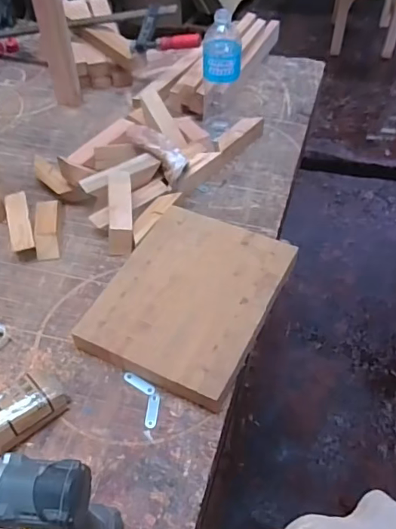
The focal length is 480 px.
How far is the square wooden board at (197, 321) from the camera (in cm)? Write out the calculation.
Opposite edges: (230, 223), (151, 382)
Actual size ≈ 29.9 cm
Apparent size = √((230 − 151)² + (382 − 223)²) = 178 px
Depth = focal length × actual size / apparent size = 480 × 29.9 / 178 = 80.6 cm
